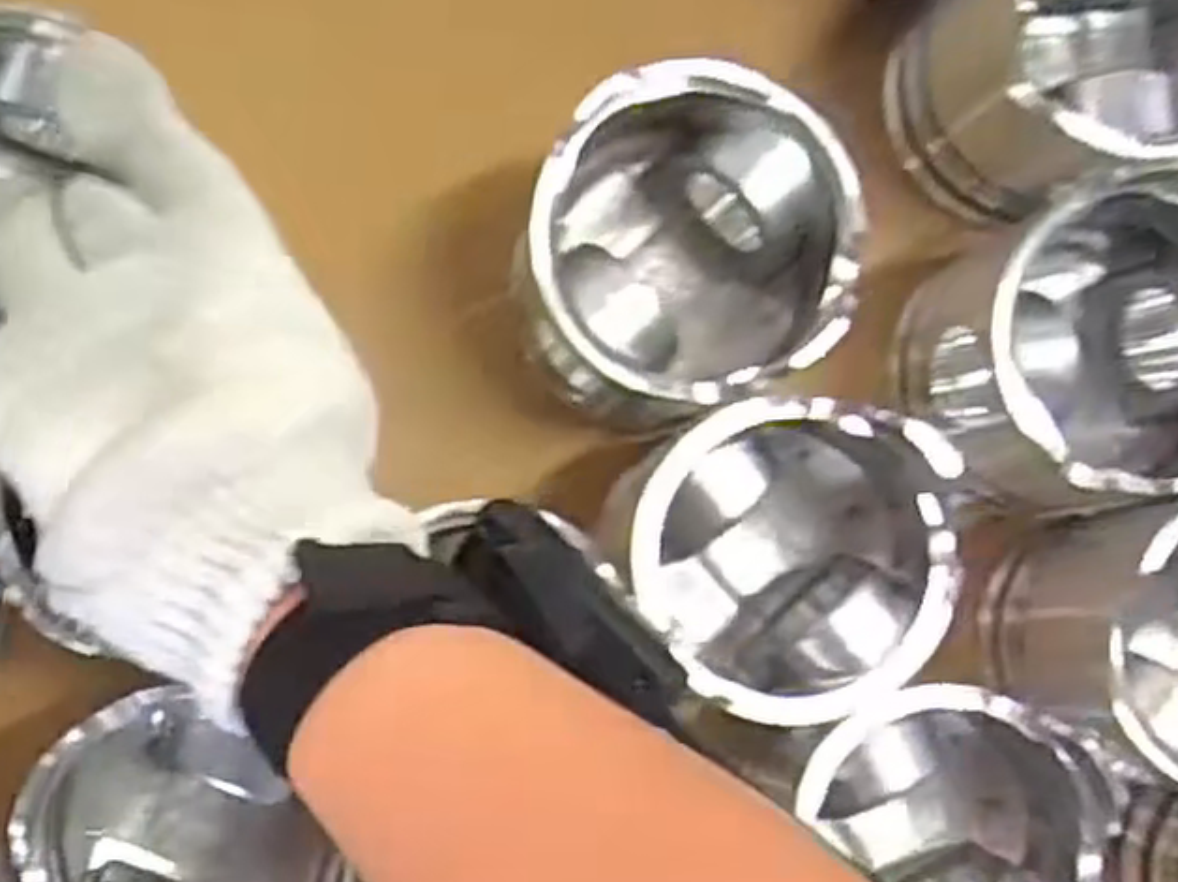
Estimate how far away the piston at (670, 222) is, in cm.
38.8
